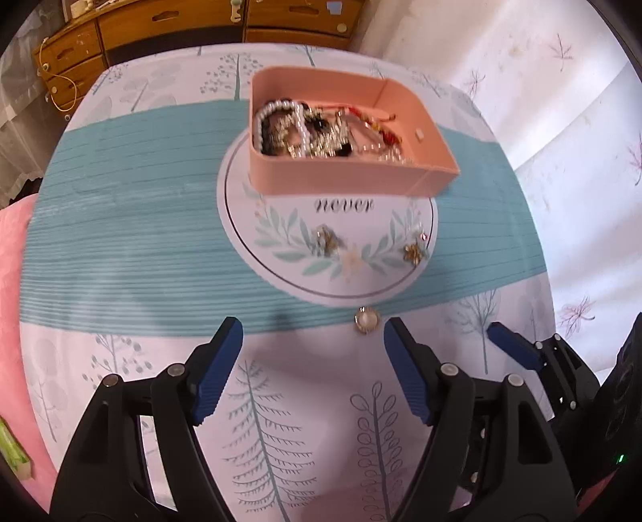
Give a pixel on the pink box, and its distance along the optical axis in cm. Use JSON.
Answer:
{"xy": [353, 176], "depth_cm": 18.2}

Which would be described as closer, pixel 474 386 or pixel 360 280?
pixel 474 386

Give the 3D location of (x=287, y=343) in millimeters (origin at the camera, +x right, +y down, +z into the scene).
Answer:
(-18, 62, 159)

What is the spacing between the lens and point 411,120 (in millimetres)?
234

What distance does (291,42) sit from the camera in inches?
22.68

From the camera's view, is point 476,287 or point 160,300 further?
point 476,287

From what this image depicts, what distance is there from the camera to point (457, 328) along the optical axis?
0.191m

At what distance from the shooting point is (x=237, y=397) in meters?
0.140

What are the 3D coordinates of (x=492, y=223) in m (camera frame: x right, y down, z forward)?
(0.221, -0.035, 0.247)

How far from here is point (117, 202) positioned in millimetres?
160

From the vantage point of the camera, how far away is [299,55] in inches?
10.95

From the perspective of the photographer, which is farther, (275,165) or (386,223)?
(386,223)

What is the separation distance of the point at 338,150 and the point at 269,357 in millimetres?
165

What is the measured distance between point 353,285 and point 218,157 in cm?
15.6

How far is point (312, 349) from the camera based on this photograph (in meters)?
0.162

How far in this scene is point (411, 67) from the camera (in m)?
0.427

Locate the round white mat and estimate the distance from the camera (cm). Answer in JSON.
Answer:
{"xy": [277, 277], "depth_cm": 17.3}

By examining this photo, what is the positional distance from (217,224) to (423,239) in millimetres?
178

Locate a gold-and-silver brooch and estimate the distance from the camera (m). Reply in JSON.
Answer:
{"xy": [328, 239], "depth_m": 0.190}

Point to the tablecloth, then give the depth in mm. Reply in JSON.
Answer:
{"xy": [120, 248], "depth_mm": 151}

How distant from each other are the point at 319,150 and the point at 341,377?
17.3cm
